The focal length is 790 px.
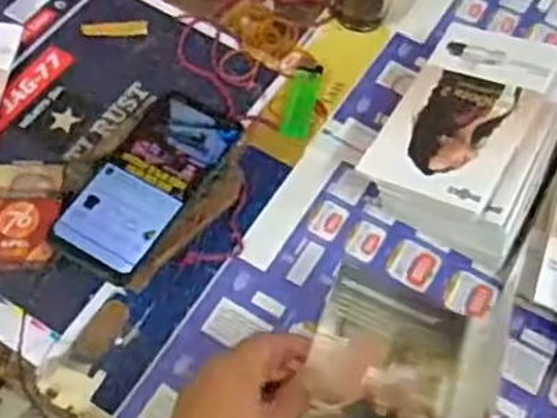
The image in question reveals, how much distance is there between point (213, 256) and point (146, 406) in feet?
0.402

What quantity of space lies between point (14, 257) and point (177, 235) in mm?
123

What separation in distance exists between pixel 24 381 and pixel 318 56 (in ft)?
1.221

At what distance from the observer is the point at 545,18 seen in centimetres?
76.2

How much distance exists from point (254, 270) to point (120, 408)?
0.143 meters

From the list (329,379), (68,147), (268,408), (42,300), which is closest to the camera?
(268,408)

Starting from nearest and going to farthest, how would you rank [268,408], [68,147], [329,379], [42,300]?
[268,408]
[329,379]
[42,300]
[68,147]

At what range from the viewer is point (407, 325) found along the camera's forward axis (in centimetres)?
55.4

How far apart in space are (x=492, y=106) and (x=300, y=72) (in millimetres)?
174

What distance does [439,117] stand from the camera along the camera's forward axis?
0.632 metres

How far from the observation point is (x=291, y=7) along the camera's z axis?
74.4 centimetres

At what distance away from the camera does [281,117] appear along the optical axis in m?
0.682

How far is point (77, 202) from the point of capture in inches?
22.41

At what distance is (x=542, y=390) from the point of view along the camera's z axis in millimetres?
581

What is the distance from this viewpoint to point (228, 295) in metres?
0.601

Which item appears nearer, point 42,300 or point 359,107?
point 42,300

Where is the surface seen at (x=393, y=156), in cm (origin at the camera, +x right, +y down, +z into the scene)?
(9.0, -4.2, 62.0)

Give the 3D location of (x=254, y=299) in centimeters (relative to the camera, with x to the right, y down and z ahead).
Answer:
(-1.8, 6.8, 60.3)

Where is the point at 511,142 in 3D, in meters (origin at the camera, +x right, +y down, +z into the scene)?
(0.178, -0.051, 0.604)

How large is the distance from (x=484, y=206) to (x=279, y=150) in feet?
0.582

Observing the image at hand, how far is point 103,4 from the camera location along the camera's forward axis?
74.3 centimetres

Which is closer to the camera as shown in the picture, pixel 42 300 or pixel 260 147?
pixel 42 300
